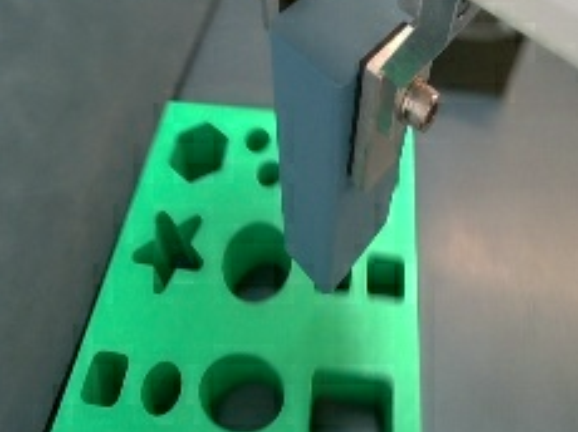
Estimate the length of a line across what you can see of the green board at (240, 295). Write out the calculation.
Actual size ~ 22.8 cm
Edge pixels: (110, 273), (417, 327)
Size in pixels = sqrt((417 - 110)**2 + (327 - 273)**2) = 312 px
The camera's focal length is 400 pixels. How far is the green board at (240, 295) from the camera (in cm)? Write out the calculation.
Depth = focal length * actual size / size in pixels = 400 * 22.8 / 312 = 29.2 cm
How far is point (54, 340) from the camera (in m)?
0.309
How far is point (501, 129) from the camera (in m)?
0.416
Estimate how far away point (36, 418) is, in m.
0.290
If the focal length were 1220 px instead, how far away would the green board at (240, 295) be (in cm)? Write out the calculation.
Depth = focal length * actual size / size in pixels = 1220 * 22.8 / 312 = 89.2 cm
